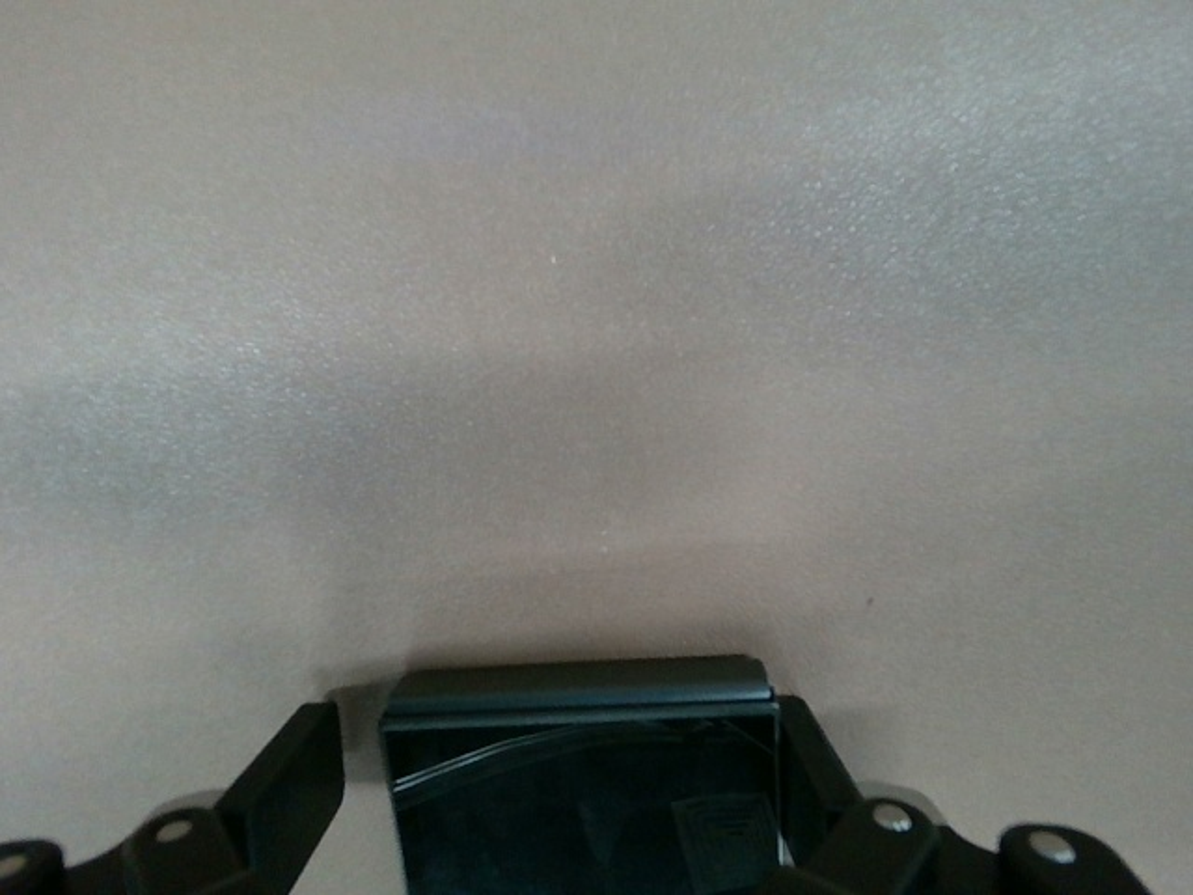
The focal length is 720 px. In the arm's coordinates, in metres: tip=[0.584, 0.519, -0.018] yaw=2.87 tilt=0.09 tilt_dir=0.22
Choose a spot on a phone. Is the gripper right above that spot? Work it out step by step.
Phone: pixel (580, 784)
Going straight down, the gripper lands at: (553, 713)
Gap right in the image ~ 0.010 m
Gap up in the image ~ 0.007 m, after correcting for the viewing angle (in raw pixels, the point is below the landing spot)
Image right, in the arm's axes = (cos(yaw), sin(yaw)) = (cos(2.87), sin(2.87)) = (-0.963, 0.268)
Image up, in the arm's axes = (-sin(yaw), cos(yaw)) = (-0.268, -0.963)
Move = gap right * image right + gap up * image up = 0.010 * (-0.963, 0.268) + 0.007 * (-0.268, -0.963) = (-0.012, -0.004) m
New position = tip + move = (0.584, 0.519) + (-0.012, -0.004) = (0.572, 0.515) m
Length of the move = sqrt((-0.012)**2 + (-0.004)**2) = 0.013 m
Lined up (within 0.02 m)? 0.013 < 0.02, so yes
